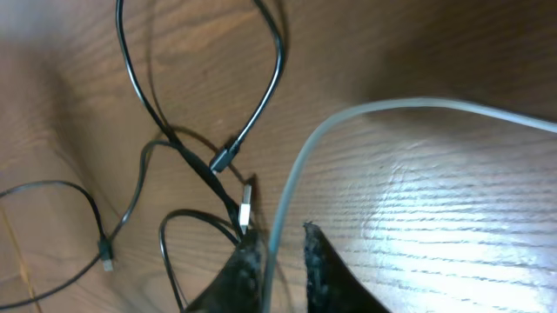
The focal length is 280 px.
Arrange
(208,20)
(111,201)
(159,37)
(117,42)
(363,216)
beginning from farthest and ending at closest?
(111,201), (117,42), (159,37), (208,20), (363,216)

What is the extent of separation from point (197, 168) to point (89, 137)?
189mm

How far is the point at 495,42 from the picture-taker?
0.108 metres

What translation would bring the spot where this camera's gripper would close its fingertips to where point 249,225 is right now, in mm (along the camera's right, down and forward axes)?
(-19, 17, 112)

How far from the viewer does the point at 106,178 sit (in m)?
0.323

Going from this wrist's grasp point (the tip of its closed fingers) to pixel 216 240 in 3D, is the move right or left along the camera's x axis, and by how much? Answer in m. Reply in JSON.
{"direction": "left", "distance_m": 0.049}

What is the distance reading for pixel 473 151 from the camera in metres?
0.119

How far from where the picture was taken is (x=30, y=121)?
1.415 ft

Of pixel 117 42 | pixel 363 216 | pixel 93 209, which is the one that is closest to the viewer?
pixel 363 216

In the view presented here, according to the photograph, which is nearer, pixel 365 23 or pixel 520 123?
pixel 520 123

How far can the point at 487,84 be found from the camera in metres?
0.112

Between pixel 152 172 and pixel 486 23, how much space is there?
0.856ft

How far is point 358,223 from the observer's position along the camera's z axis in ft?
0.515

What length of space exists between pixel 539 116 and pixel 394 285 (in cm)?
10.4

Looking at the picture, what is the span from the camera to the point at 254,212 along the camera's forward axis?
0.201 meters

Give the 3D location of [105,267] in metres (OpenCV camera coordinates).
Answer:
(-0.230, 0.151, 0.378)

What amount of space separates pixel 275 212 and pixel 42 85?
384 mm

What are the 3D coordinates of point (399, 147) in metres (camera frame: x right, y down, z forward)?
(0.059, -0.004, 0.136)

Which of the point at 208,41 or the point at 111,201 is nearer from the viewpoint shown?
the point at 208,41

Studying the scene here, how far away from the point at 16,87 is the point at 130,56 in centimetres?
33.9

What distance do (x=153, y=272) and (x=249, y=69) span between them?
254 mm

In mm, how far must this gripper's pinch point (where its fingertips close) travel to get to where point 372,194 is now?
75

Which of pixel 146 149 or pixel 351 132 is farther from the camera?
pixel 146 149

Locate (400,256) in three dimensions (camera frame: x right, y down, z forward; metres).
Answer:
(0.066, 0.053, 0.147)

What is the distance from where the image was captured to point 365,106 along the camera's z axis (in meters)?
0.140

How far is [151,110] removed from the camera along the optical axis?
236 millimetres

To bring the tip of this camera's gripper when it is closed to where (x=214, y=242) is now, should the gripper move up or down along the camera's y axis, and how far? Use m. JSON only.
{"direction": "down", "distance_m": 0.037}
